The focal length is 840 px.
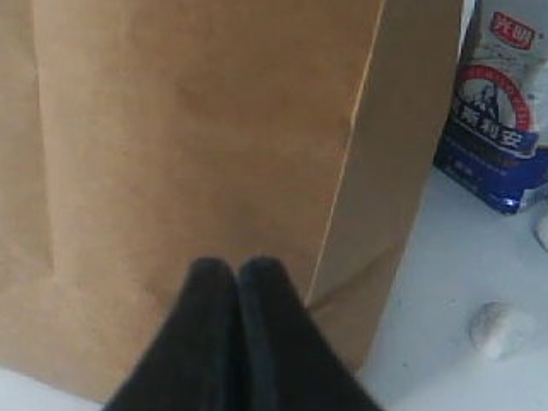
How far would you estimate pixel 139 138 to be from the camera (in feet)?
0.642

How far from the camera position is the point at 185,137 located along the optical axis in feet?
0.632

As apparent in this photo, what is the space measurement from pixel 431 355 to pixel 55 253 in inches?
5.76

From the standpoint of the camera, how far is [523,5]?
0.315 m

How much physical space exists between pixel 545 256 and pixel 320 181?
0.189 meters

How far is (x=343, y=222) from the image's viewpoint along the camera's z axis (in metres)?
0.212

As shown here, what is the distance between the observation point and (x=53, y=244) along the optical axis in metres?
0.235

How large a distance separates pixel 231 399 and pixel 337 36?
101mm

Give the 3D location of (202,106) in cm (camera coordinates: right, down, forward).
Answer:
(-1.6, -2.2, 18.8)

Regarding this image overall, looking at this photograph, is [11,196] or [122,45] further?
[11,196]

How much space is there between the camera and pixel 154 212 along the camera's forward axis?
21.0cm

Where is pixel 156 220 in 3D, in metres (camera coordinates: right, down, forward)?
(-0.030, 0.004, 0.212)

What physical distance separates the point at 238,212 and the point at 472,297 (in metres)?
0.159

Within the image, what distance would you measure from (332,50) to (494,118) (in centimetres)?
18.5

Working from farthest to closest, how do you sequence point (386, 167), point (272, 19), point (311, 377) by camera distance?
point (386, 167) → point (272, 19) → point (311, 377)

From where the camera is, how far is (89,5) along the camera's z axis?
0.178m

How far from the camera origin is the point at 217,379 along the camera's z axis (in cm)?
8.7

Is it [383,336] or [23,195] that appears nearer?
[23,195]

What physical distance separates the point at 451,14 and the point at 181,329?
156 mm

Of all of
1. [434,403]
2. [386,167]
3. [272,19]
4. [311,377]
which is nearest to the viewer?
[311,377]

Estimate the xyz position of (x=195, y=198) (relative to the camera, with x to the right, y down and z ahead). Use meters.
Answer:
(-0.019, -0.002, 0.204)

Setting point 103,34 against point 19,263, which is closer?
point 103,34

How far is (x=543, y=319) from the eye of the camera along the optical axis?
0.333m
